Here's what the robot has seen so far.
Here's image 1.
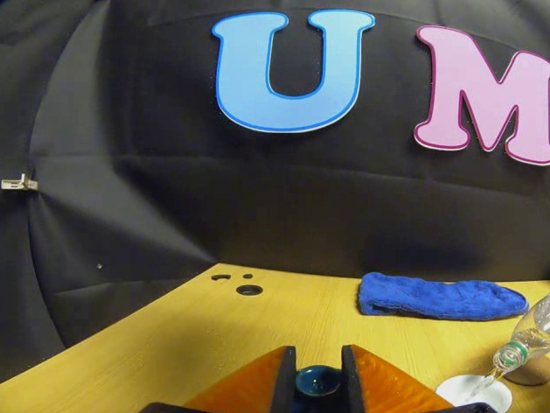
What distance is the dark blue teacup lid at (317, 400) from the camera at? It's about 9.8 cm away.
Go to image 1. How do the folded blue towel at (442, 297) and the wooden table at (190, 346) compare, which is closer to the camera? It looks like the wooden table is nearer.
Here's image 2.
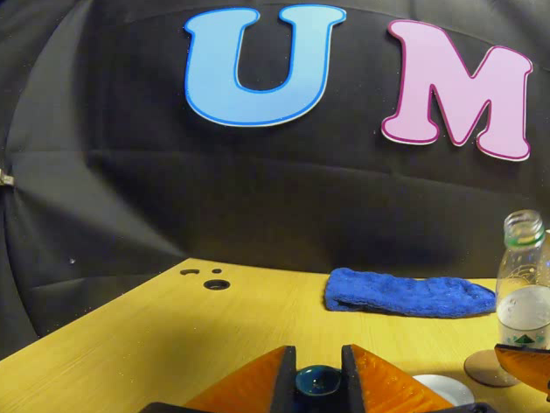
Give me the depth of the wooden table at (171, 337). 33.9 cm, roughly.
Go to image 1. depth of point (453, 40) Around 38.1 cm.
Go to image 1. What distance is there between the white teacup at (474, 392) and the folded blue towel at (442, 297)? I'd say 28.7 cm.
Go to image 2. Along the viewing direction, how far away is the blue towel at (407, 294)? Depth: 46.5 cm.
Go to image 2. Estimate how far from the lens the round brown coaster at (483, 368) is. The depth is 22.0 cm.
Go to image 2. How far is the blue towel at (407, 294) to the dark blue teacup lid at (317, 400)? About 44.5 cm apart.
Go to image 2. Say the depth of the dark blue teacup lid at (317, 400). Around 9.7 cm.
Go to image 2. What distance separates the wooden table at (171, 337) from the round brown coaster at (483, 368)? Roughly 42.7 cm in a straight line.
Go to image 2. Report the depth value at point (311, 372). The depth is 11.3 cm.
